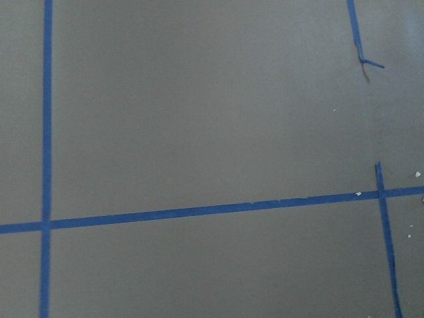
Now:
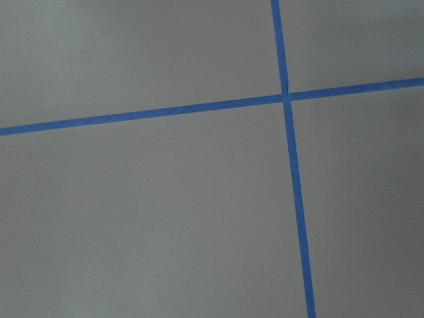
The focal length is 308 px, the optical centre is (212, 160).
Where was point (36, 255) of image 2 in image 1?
out of view
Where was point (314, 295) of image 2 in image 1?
out of view
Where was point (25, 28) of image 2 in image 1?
out of view
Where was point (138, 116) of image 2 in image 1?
out of view
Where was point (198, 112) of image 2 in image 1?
out of view
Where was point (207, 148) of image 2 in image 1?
out of view
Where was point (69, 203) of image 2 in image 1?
out of view
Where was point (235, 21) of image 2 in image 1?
out of view
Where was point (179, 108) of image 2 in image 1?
out of view
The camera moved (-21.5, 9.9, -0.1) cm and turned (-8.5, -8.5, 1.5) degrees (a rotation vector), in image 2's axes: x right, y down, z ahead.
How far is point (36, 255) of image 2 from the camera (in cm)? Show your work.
Match in image 1: out of view, so can't triangulate
Depth by eye ≈ 39.2 cm
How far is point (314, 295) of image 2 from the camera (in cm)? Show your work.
Match in image 1: out of view, so can't triangulate
Depth by eye ≈ 37.2 cm
